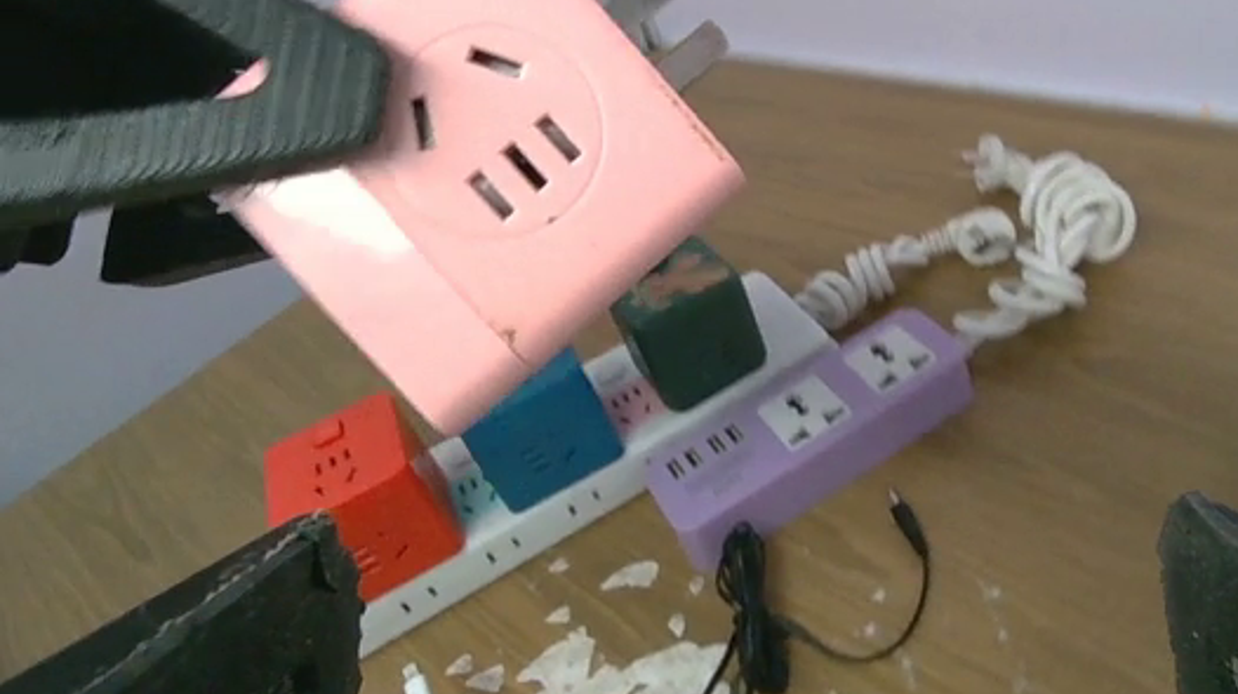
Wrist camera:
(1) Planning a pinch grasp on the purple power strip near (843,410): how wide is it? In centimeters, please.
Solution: I'd say 5.9 cm.
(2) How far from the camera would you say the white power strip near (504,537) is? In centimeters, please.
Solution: Depth: 42.1 cm.
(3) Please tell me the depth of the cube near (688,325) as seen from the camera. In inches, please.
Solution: Approximately 16.6 in.
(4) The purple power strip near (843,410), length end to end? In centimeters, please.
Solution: 15.6 cm.
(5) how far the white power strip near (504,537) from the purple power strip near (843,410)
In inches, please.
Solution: My estimate is 6.5 in.
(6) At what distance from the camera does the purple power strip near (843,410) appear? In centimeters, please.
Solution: I'd estimate 42.1 cm.
